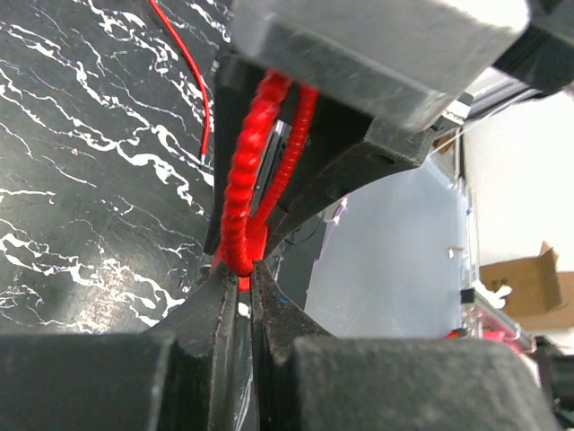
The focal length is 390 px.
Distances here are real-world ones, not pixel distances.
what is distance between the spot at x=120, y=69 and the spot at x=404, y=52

about 42.7 cm

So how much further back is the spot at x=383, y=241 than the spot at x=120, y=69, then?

about 25.0 cm

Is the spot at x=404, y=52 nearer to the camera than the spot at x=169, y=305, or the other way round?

the spot at x=404, y=52

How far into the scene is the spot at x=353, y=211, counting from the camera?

about 63.3 cm

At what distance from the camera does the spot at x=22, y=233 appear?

about 30.0 cm

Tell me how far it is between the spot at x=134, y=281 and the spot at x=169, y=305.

about 4.2 cm

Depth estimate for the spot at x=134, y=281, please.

about 35.4 cm

